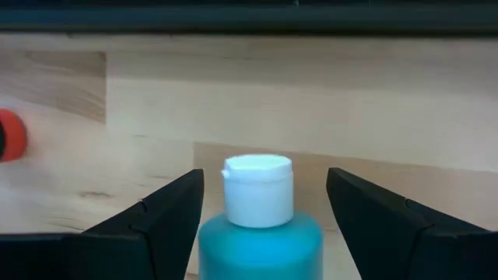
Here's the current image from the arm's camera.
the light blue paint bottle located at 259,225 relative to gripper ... 1 cm to the left, 1 cm down, 2 cm back
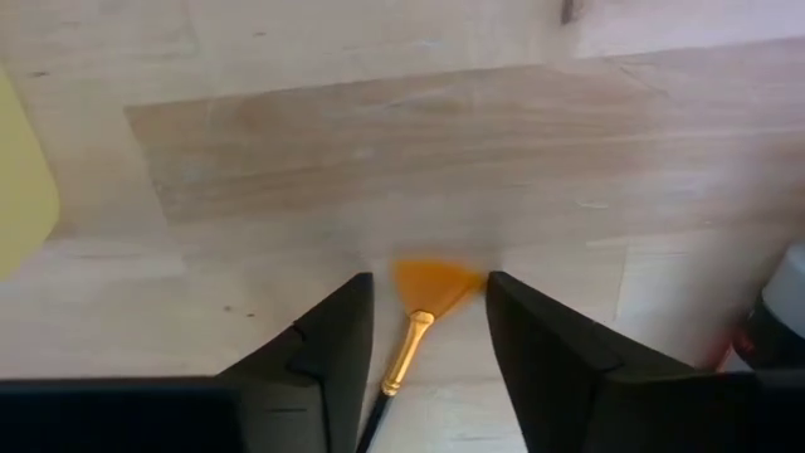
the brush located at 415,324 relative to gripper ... 1 cm to the left, 1 cm down, 0 cm back
